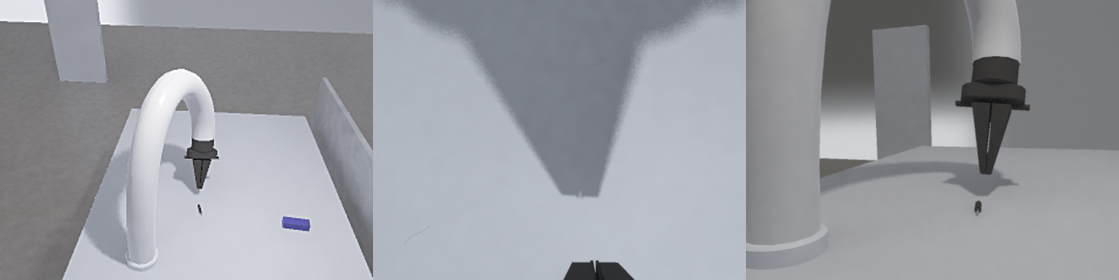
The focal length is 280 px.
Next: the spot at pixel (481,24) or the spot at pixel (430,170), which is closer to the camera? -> The spot at pixel (481,24).
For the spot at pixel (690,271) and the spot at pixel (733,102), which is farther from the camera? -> Farther: the spot at pixel (690,271)
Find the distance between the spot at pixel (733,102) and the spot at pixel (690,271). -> Roughly 93 mm.
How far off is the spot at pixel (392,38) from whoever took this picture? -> The camera is 113 mm from the spot at pixel (392,38).
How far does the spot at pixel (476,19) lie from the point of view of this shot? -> Around 106 mm.
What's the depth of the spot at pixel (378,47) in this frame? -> Looks like 115 mm.
